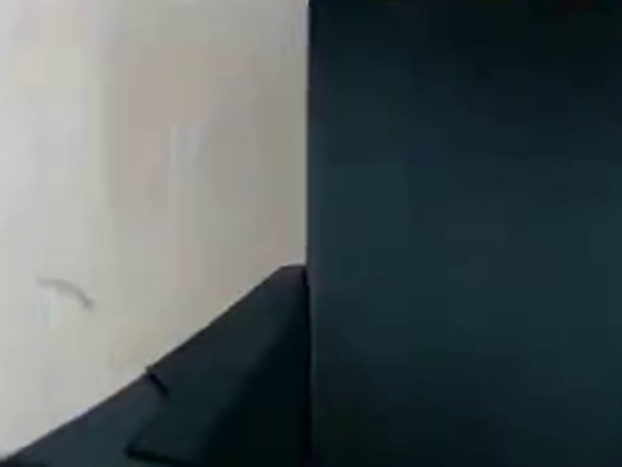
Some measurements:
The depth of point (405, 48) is 0.105 meters.
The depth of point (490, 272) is 0.094 meters.
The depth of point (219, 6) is 0.160 meters.
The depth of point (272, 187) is 0.148 meters.
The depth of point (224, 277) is 0.145 meters.
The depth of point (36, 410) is 0.143 meters.
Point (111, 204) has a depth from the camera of 0.151 meters.
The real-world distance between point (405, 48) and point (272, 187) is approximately 0.050 meters.
